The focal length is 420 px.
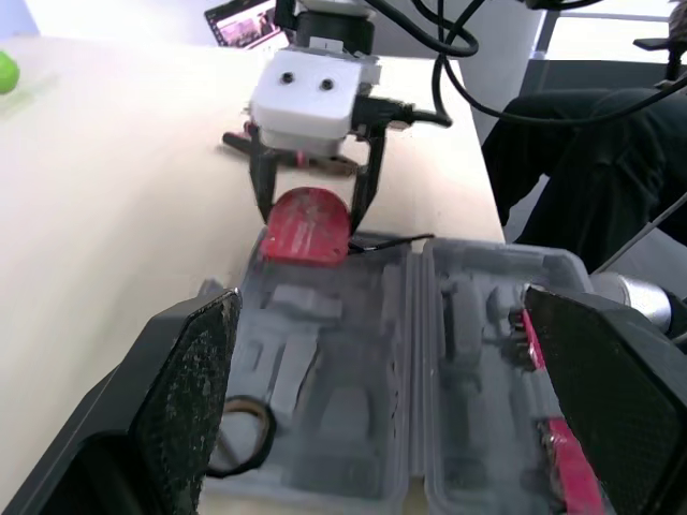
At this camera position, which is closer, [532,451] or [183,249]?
[532,451]

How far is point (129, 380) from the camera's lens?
0.061 m

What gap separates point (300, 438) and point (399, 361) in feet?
0.230

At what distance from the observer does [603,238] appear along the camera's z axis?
0.718 m

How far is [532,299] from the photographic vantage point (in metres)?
0.102

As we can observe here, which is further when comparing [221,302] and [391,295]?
[391,295]

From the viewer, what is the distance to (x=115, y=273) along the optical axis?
0.308 metres

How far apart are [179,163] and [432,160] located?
0.851 feet

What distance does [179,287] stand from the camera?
0.296 metres

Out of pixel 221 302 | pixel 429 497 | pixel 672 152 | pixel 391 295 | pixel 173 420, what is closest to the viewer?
pixel 173 420

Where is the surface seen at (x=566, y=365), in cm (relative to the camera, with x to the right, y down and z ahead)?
(4.6, 2.1, 8.5)

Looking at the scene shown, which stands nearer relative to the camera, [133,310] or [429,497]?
[429,497]

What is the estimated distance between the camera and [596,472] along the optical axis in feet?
0.248

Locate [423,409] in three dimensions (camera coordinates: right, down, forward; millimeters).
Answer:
(42, 77, 219)

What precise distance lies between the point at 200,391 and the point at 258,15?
40.49 inches

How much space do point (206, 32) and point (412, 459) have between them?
89.9cm

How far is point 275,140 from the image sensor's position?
8.24 inches

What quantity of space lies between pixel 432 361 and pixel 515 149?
0.755 m

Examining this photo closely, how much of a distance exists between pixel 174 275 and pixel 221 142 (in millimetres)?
206

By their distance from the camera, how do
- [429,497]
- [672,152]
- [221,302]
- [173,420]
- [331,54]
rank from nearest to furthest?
[173,420]
[221,302]
[429,497]
[331,54]
[672,152]

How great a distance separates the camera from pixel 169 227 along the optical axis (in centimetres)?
34.6

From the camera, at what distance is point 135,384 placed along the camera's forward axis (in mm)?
60

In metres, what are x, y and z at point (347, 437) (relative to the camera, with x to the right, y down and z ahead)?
(0.002, 0.090, 0.216)
